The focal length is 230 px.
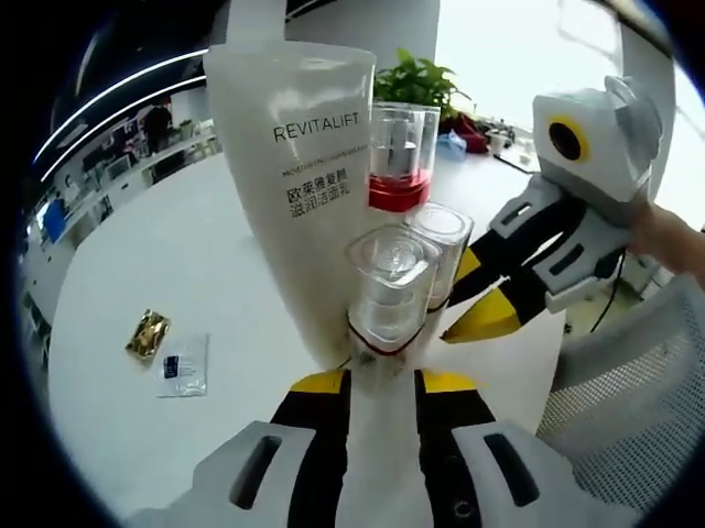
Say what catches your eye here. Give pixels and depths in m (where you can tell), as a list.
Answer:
- white table [164, 243]
- gold sachet [147, 334]
- mesh chair [629, 385]
- blue-and-white sachet [183, 366]
- potted plant [414, 76]: 0.611 m
- red-collared pump bottle [398, 154]: 0.093 m

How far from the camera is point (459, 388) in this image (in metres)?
0.081

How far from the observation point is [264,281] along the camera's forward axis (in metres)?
0.227

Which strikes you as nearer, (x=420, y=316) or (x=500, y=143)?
(x=420, y=316)

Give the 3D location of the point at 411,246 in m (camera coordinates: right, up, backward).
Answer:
(0.012, 0.009, -0.081)

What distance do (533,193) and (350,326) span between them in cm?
14.7

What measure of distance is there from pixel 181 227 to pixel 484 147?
91.5 centimetres

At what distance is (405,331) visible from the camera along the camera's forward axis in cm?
8.9

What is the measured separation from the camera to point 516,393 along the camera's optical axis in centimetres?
14.8

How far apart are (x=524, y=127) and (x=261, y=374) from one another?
2304 mm

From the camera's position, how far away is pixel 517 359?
6.72 inches

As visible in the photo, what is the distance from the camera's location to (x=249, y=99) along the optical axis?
3.7 centimetres

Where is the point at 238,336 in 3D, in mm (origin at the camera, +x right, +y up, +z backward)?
(-123, -58, -178)

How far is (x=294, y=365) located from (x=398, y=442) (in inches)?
3.82

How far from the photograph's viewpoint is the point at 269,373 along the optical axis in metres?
0.157

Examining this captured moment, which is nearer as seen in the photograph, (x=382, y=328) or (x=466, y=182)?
(x=382, y=328)

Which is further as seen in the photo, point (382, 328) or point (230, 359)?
point (230, 359)

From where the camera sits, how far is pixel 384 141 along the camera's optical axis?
0.291 ft
